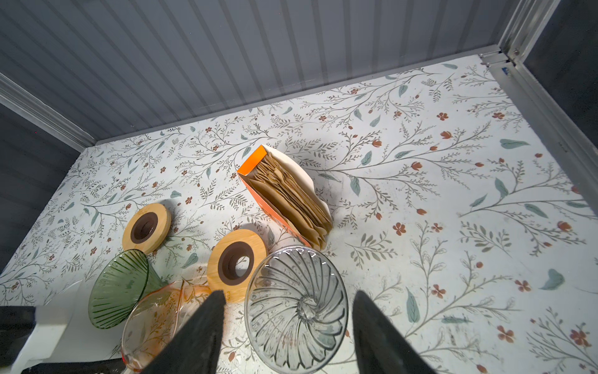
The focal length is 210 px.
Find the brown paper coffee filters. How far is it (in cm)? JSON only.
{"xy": [291, 194], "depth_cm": 28.5}
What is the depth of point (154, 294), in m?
0.302
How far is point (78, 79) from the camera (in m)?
0.554
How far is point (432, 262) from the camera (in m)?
0.267
